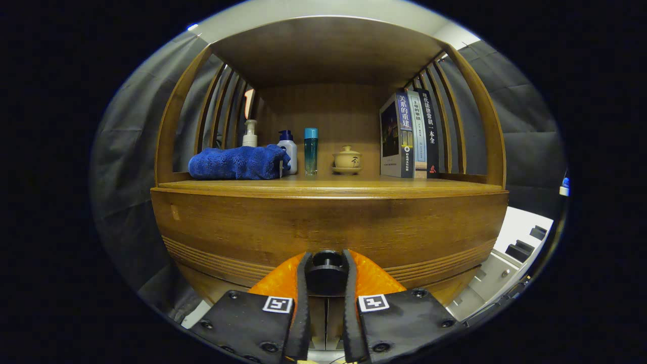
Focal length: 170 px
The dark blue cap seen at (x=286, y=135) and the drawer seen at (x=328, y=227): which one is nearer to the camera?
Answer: drawer
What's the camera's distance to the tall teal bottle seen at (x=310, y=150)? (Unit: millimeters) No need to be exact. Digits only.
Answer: 452
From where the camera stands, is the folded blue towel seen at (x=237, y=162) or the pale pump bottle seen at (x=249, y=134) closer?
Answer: folded blue towel
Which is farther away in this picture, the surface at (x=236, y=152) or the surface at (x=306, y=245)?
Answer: surface at (x=236, y=152)
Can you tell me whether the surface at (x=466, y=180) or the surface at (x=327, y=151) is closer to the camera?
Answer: surface at (x=466, y=180)
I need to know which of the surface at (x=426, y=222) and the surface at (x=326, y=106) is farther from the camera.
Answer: surface at (x=326, y=106)
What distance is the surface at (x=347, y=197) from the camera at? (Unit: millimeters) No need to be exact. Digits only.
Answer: 163
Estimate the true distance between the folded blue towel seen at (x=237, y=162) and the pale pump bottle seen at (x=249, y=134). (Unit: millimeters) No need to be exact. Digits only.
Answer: 265
